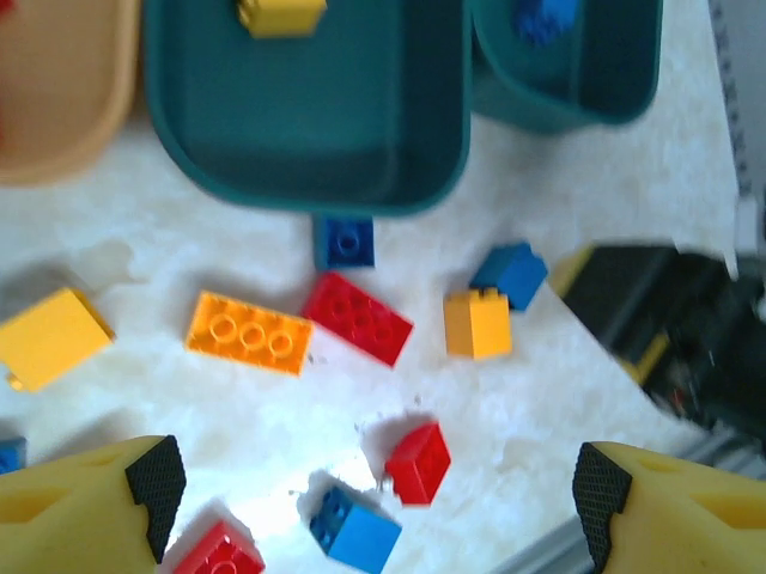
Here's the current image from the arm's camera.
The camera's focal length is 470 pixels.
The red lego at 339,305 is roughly 2.9 cm across.
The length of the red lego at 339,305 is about 6.5 cm.
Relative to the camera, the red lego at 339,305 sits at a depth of 27.9 cm.
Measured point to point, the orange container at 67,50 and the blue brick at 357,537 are 30.2 cm apart.
